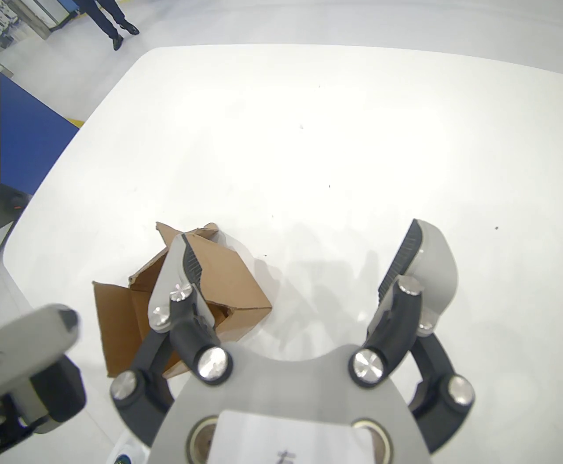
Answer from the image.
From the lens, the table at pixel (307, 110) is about 12.1 inches away.
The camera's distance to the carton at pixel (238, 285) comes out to 7.1 inches.
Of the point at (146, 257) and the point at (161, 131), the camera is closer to the point at (146, 257).
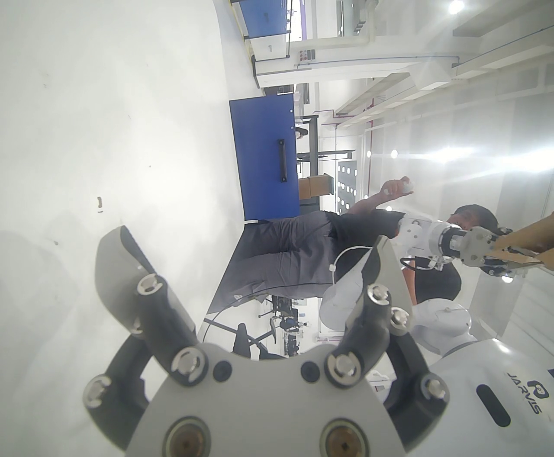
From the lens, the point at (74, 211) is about 5.0 inches away.
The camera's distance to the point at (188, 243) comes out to 11.3 inches.
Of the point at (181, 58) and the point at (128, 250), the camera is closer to the point at (128, 250).
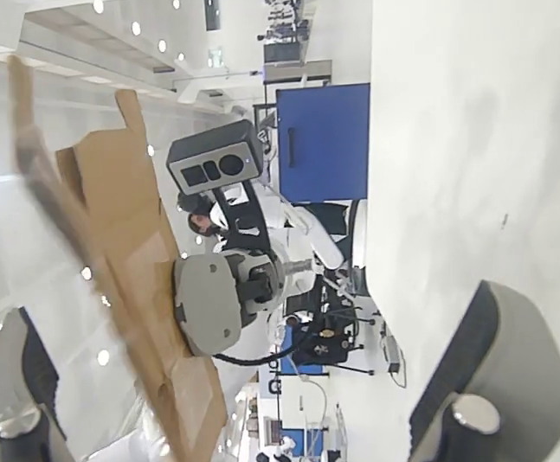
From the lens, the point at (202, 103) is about 271.7 inches away.
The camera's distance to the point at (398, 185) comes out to 23.1 inches.
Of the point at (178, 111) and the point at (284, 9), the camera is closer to the point at (284, 9).
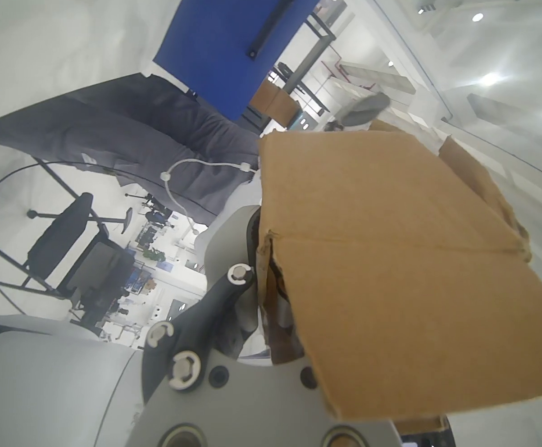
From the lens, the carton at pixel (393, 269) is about 2.7 inches away.
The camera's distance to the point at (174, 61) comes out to 16.5 inches.
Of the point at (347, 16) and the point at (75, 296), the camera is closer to the point at (75, 296).
